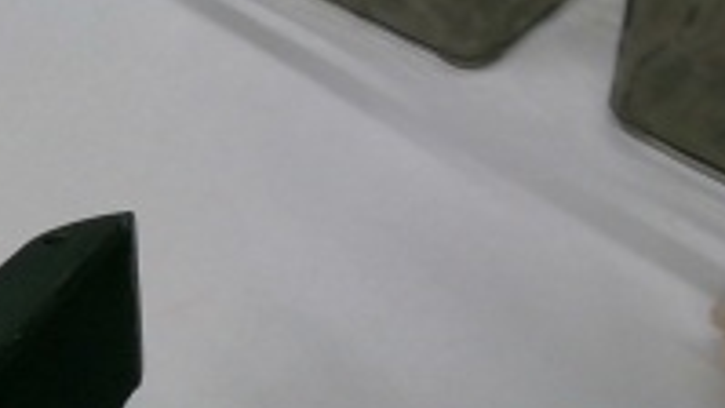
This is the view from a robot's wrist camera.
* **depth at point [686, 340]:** 16.4 cm
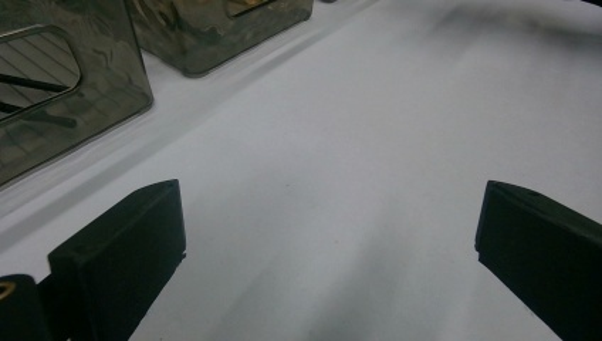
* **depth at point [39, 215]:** 13.7 cm
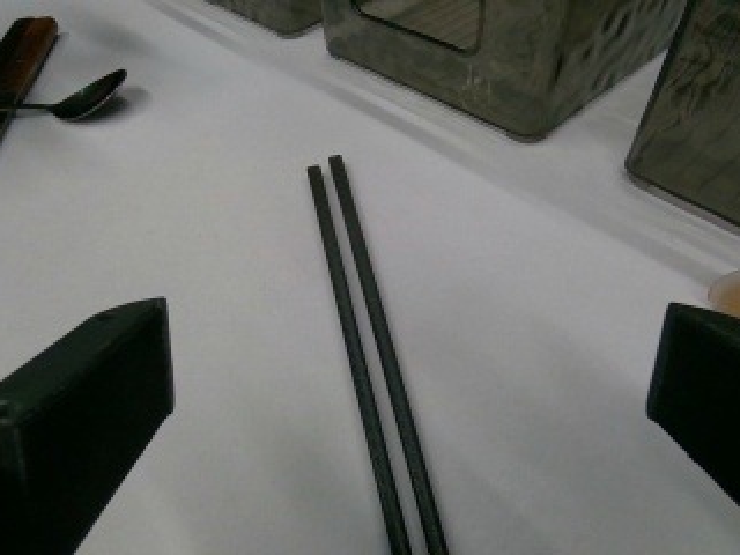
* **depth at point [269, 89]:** 28.2 cm
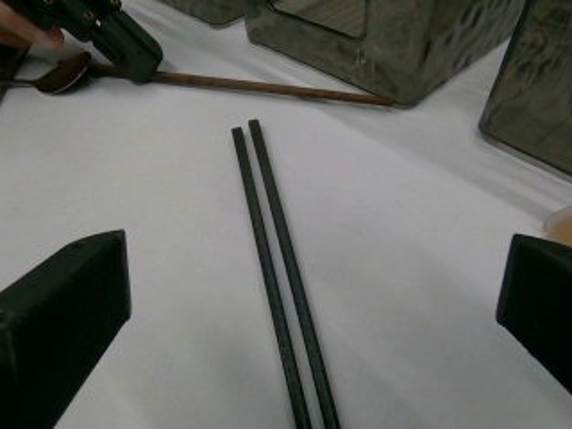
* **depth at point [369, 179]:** 19.5 cm
